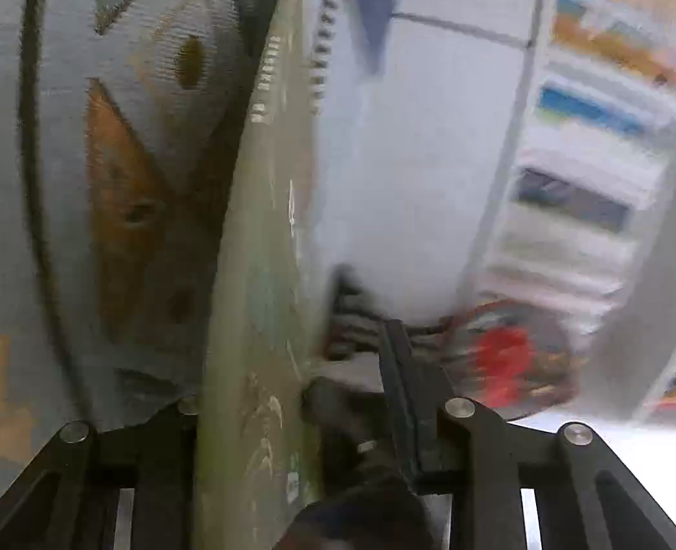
From the camera's point of view, is the surface at (621, 370) more than 100 cm away?
no
Could you work out the distance between the surface at (498, 447) and the surface at (621, 370) (centimeters)?
~77.2 cm
which of the surface at (407, 262) and the surface at (498, 447) does the camera see from farther away
the surface at (407, 262)
